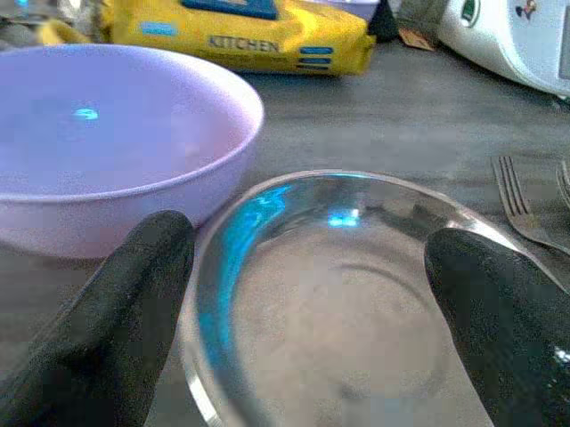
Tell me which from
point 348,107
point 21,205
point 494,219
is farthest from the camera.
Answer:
point 348,107

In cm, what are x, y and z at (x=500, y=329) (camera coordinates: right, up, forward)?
(4.1, -2.3, 7.0)

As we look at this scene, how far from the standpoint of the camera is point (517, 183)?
291 mm

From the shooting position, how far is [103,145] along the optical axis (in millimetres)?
196

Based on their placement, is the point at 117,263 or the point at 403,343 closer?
the point at 117,263

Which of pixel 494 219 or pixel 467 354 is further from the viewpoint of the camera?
pixel 494 219

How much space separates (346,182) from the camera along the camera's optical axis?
0.672ft

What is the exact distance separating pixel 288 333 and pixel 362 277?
5.3cm

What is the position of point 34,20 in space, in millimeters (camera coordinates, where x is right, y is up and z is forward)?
(-242, 182, 339)

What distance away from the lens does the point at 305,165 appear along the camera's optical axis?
0.265 metres

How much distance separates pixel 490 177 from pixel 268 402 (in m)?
0.254

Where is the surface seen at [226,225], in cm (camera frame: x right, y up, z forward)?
(-2.9, -0.6, 16.5)

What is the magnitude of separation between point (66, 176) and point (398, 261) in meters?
0.179

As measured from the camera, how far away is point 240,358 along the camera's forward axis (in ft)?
0.483

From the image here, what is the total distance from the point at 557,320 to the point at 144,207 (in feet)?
0.375

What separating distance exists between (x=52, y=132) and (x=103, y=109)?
0.101 ft

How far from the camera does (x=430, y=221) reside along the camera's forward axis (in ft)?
0.672

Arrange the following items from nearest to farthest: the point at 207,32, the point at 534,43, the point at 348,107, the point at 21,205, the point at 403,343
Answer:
the point at 21,205 < the point at 403,343 < the point at 207,32 < the point at 348,107 < the point at 534,43

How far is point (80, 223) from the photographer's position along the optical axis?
4.68 inches

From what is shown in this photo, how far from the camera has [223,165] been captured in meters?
0.139

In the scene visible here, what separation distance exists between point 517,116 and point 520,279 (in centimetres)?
41.9

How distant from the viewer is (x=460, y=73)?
493 mm

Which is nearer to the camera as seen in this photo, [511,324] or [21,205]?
[511,324]
